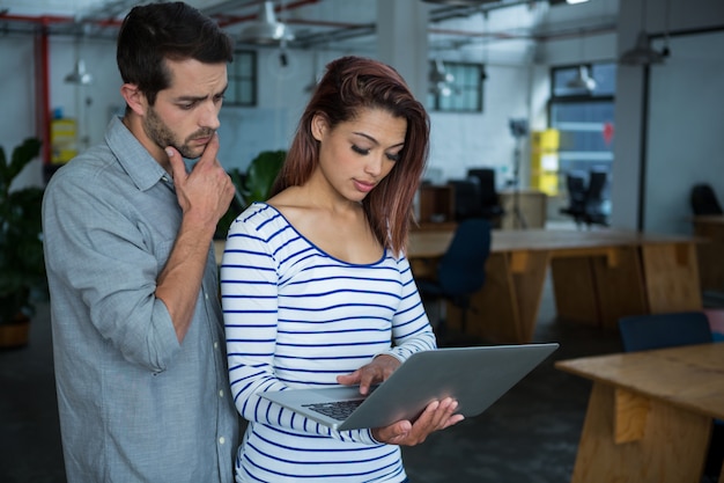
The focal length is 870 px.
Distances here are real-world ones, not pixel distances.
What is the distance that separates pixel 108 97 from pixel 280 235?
13.0 metres

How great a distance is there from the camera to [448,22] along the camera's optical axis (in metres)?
12.5

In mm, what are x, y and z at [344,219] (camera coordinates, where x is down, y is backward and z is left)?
(-42, -1680, 35)

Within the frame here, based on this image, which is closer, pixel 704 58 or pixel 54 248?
pixel 54 248

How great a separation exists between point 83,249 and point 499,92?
1348 centimetres

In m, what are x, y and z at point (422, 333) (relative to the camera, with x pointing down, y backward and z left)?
(0.19, -1.77, -0.12)

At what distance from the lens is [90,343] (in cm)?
147

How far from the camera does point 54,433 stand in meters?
4.45

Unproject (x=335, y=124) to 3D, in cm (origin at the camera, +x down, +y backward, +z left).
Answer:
(-22, -161, 5)

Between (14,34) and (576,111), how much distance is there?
30.8ft

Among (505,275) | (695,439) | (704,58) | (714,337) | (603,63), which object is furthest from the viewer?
(603,63)

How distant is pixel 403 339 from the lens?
1764 millimetres

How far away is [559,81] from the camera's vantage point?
51.0ft

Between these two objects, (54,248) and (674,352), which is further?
(674,352)

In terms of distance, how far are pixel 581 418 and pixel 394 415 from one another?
3602mm

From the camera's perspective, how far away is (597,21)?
1352cm

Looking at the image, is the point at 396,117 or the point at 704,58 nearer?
the point at 396,117

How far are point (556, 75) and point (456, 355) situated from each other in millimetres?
14920

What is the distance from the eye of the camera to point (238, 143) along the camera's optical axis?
11805 millimetres

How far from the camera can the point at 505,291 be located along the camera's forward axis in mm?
6395

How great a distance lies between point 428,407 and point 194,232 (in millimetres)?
485

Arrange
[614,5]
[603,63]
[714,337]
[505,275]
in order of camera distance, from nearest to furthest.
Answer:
[714,337], [505,275], [614,5], [603,63]

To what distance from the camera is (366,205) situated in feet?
5.81
